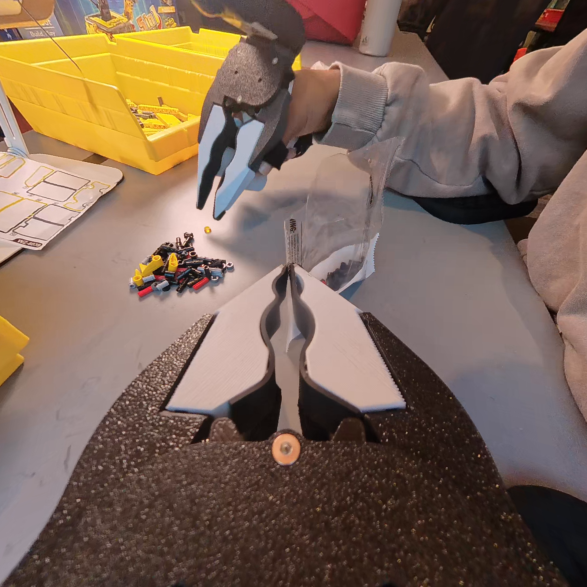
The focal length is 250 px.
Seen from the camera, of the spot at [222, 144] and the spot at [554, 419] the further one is the spot at [222, 144].
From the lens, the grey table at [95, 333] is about 19.9 centimeters away.
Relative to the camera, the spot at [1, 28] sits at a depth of 22.7 centimeters.
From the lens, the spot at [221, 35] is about 54.7 centimeters away.
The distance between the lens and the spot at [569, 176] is 23.6 centimeters.
